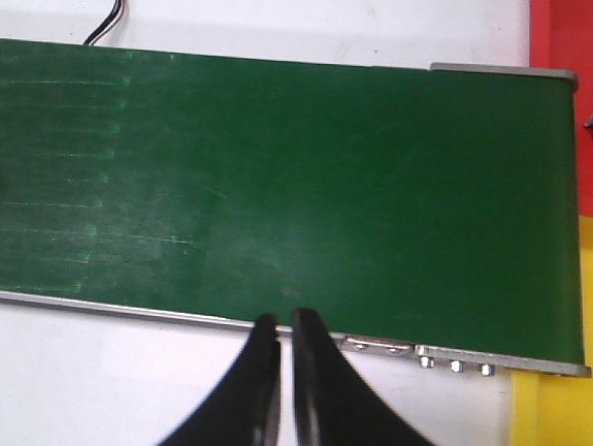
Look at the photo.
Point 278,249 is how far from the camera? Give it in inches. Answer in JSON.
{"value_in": 10.2}
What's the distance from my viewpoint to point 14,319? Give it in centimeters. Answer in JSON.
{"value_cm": 32.3}
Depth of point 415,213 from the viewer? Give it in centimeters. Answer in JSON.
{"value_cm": 26.2}
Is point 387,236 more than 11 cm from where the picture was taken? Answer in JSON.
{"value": true}
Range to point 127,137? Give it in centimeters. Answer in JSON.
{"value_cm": 28.0}
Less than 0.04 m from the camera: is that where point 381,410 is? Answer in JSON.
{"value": false}
